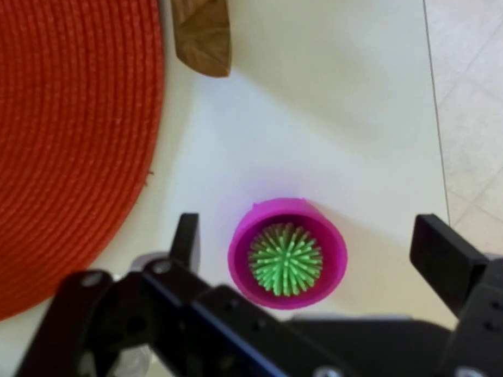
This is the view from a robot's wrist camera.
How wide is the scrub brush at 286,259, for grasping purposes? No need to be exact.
4 cm
